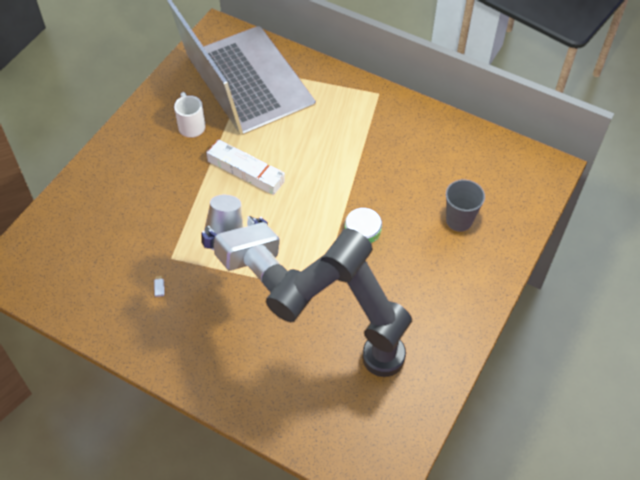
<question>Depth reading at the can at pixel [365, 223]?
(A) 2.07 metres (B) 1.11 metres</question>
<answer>(A) 2.07 metres</answer>
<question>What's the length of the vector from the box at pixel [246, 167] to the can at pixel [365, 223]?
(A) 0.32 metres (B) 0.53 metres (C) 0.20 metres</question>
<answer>(A) 0.32 metres</answer>
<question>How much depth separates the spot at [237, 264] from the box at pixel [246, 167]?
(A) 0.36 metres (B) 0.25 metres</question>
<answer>(A) 0.36 metres</answer>
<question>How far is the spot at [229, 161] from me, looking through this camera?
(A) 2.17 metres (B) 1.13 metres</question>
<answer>(A) 2.17 metres</answer>
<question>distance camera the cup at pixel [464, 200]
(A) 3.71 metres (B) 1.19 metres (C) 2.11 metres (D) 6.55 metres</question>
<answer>(C) 2.11 metres</answer>
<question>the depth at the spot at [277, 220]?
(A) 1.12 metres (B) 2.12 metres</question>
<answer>(B) 2.12 metres</answer>
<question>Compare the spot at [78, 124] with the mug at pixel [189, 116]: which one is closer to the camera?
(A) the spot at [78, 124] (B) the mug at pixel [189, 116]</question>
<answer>(B) the mug at pixel [189, 116]</answer>
